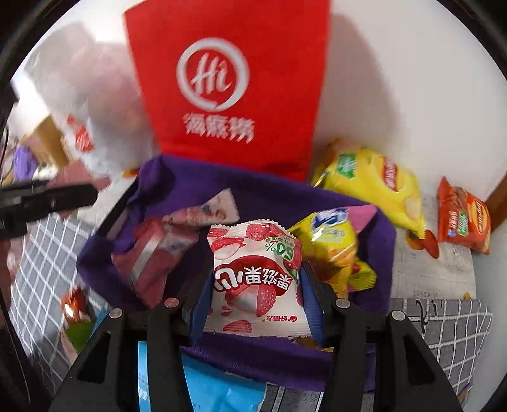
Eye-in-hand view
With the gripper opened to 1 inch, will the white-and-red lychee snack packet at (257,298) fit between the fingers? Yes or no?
no
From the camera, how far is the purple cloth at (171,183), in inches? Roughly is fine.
around 11 inches
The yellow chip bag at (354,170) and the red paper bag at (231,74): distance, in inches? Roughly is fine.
around 7 inches
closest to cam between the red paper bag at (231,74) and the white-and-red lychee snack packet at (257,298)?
the white-and-red lychee snack packet
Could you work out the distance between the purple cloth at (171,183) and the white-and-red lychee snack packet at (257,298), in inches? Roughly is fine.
around 9 inches
